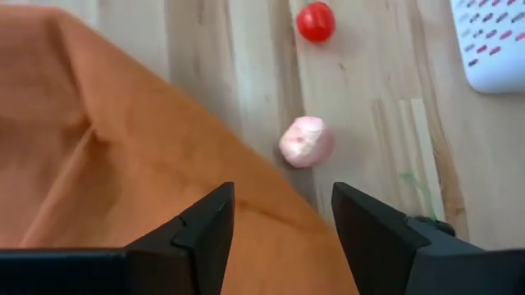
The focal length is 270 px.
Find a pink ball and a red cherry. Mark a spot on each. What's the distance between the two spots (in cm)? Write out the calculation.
Pink ball: at (307, 143), depth ≈ 15.3 cm
Red cherry: at (316, 19), depth ≈ 16.9 cm
Difference across the image ≈ 8.1 cm
Depth difference = 16.9 - 15.3 = 1.6 cm
Distance = √(difference across the image² + depth difference²) = √(8.1² + 1.6²) = 8.3 cm
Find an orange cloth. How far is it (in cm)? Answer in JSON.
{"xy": [117, 151], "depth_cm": 15.8}
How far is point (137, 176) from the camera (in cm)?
15.7
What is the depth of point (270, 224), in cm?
14.4
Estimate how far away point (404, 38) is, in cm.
19.5
